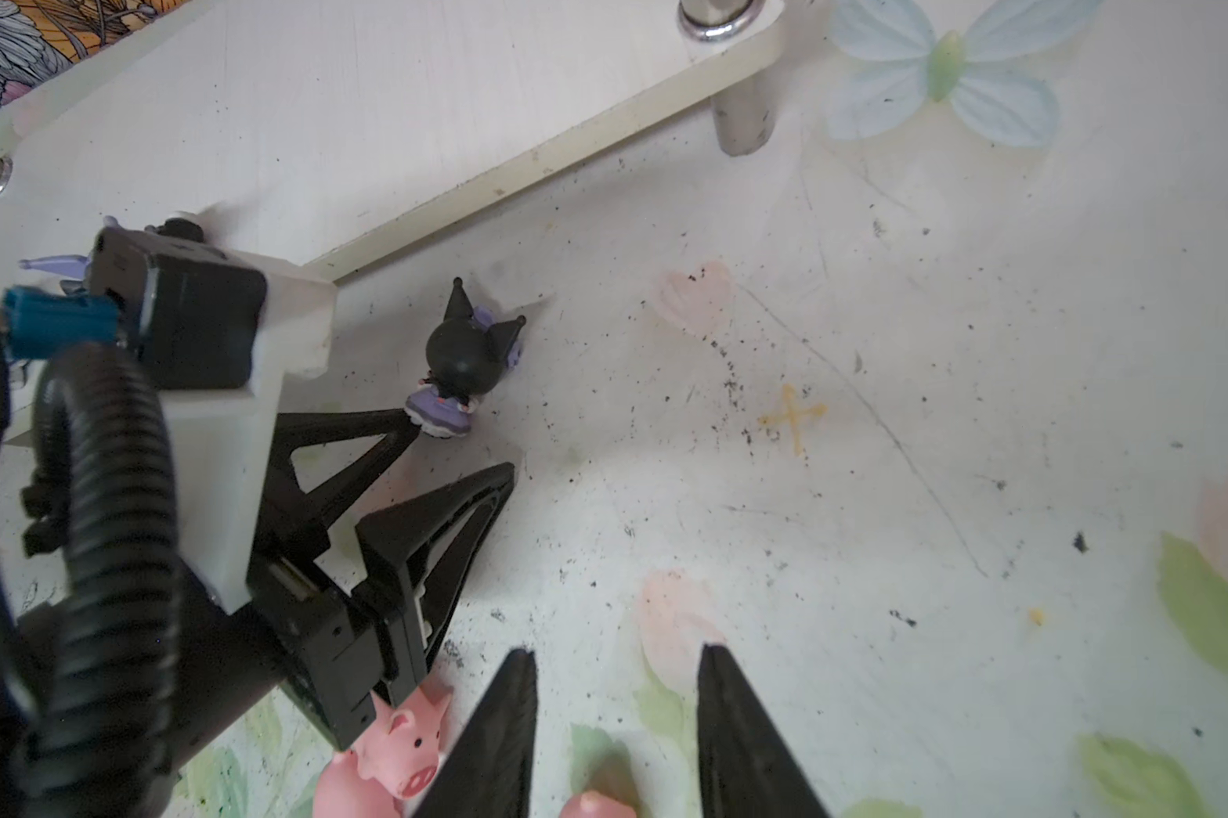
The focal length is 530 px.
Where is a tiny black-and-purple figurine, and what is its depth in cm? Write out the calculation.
Pixel: (470, 346)
Edge pixels: (426, 348), (499, 380)
Apparent size = √((499 − 426)² + (380 − 348)²) = 80 px
Actual size ≈ 3.6 cm
Distance from the camera = focal length × actual size / apparent size = 530 × 3.6 / 80 = 23.9 cm
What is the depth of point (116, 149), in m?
0.31
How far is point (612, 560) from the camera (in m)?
0.22
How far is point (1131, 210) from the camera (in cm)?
18.8
